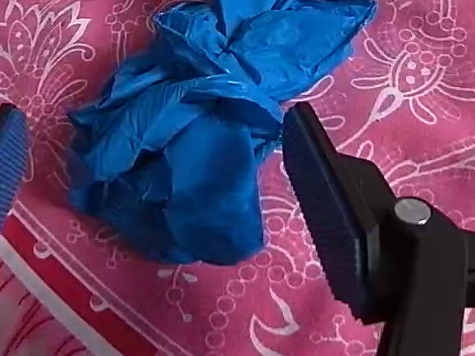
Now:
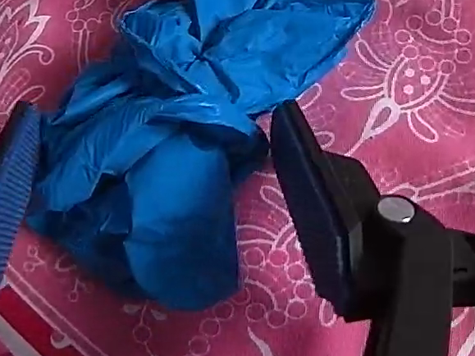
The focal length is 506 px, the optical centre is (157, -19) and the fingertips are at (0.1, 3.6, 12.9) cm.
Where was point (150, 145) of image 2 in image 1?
[184, 123]
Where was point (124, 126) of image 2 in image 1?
[162, 103]
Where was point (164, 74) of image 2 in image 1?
[197, 60]
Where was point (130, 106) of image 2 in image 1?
[167, 87]
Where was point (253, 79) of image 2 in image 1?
[273, 68]
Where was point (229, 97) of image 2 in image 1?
[252, 81]
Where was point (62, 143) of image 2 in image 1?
[107, 122]
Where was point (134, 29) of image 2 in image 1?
[169, 24]
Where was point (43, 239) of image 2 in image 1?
[83, 215]
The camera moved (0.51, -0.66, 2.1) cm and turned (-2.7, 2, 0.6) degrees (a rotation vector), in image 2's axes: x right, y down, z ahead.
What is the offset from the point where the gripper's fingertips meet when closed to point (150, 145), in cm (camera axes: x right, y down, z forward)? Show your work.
Match in image 1: (184, 123)
Lens distortion: small
Corrected for the turn = (184, 123) rotated by (2.7, -2, -0.6) degrees = (167, 97)
Parallax in y = 97 - 145 = -48 px
Pixels from centre = 97 - (-19) = 116 px
Depth = (focal length * move down - pixels from centre * move ahead) / parallax = (506 * (-0.66) - 116 * 2.1) / (-48) = (-333.96 - 243.6) / (-48) = -577.56 / (-48) = 12.0 cm
Right of the camera ~ -0.2 cm
Down from the camera ~ 4.1 cm
Offset = (right, down, depth) - fingertips = (-0.2, 4.1, 12.0) - (0.1, 3.6, 12.9) = (-0.3, 0.5, -0.9) cm
Between the fingers? yes
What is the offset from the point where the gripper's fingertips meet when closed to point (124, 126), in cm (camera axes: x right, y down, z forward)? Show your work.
Match in image 1: (162, 103)
Lens distortion: small
Corrected for the turn = (162, 103) rotated by (2.7, -2, -0.6) degrees = (146, 78)
Parallax in y = 78 - 126 = -48 px
Pixels from centre = 78 - (-19) = 97 px
Depth = (focal length * move down - pixels from centre * move ahead) / parallax = (506 * (-0.66) - 97 * 2.1) / (-48) = (-333.96 - 203.7) / (-48) = -537.66 / (-48) = 11.2 cm
Right of the camera = (x - centre x) * depth / focal length = (124 - 157) * 11.2 / 506 = -0.7 cm
Down from the camera = (y - centre y) * depth / focal length = (126 - (-19)) * 11.2 / 506 = 3.2 cm
Offset = (right, down, depth) - fingertips = (-0.7, 3.2, 11.2) - (0.1, 3.6, 12.9) = (-0.8, -0.4, -1.7) cm
Between the fingers? yes
